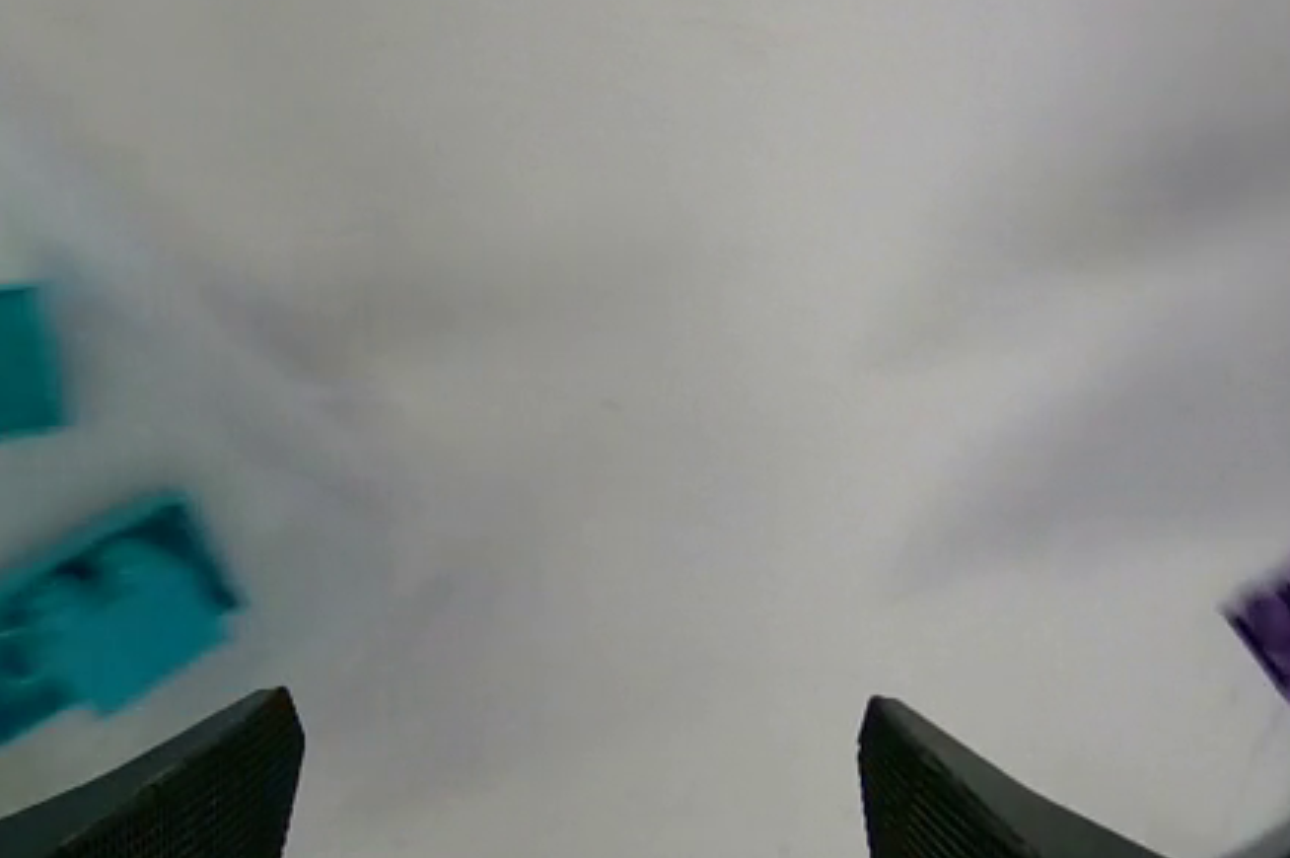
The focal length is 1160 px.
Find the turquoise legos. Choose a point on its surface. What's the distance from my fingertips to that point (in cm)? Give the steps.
Where the fingertips would meet: at (573, 713), depth ~ 14.9 cm
Turquoise legos: at (75, 613), depth ~ 25.8 cm
Forward = object depth - fingertip depth = 25.8 - 14.9 = 10.9 cm
Right of the fingertips ~ -11.6 cm
Down from the fingertips ~ -0.9 cm
Total distance = sqrt(forward**2 + right**2 + down**2) = sqrt(10.9**2 + (-11.6)**2 + (-0.9)**2) = 15.9 cm
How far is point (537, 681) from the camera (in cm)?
35.5
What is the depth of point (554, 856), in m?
0.372
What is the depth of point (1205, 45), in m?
0.458
